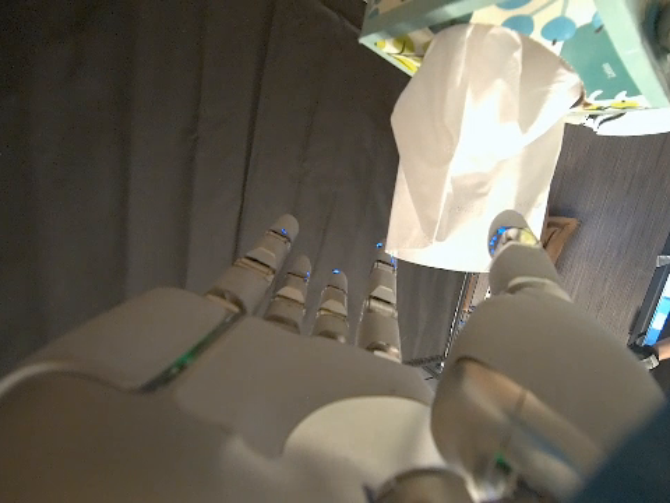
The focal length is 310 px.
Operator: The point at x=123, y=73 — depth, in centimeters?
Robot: 50.7 cm
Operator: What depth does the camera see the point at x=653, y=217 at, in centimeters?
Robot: 165.5 cm
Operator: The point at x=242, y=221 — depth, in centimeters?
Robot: 63.3 cm
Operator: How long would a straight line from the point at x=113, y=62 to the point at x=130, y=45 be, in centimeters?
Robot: 3.2 cm
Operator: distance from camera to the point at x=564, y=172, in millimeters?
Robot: 1572 mm
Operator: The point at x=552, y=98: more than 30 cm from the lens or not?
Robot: no
